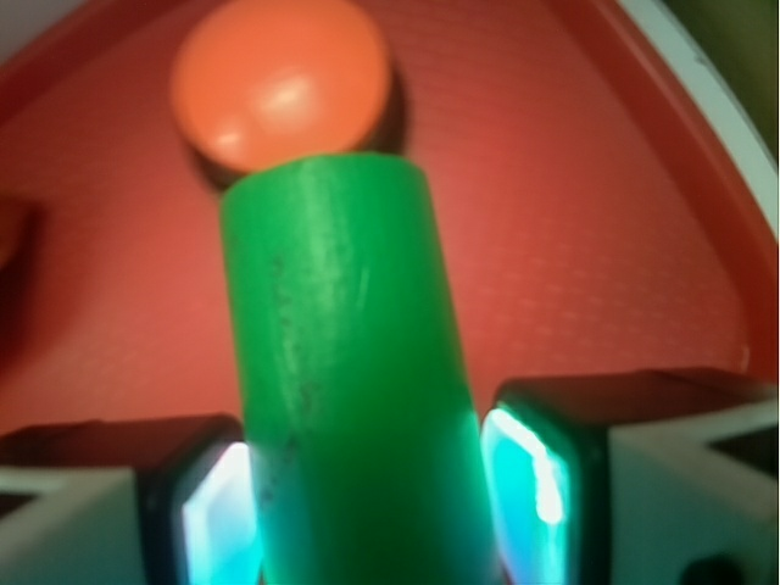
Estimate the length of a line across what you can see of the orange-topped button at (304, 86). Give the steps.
True size ≈ 7.5 cm
Endpoints: (172, 86), (389, 86)
Size in pixels = 389 − 172 = 217 px
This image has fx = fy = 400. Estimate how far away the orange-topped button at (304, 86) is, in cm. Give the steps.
Distance from the camera = focal length × true size ÷ size in pixels = 400 × 7.5 ÷ 217 = 13.8 cm
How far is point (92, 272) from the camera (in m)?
0.16
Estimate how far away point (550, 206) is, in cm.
15.5
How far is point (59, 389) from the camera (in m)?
0.16
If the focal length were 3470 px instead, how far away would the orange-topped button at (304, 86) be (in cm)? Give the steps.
Distance from the camera = focal length × true size ÷ size in pixels = 3470 × 7.5 ÷ 217 = 119.9 cm
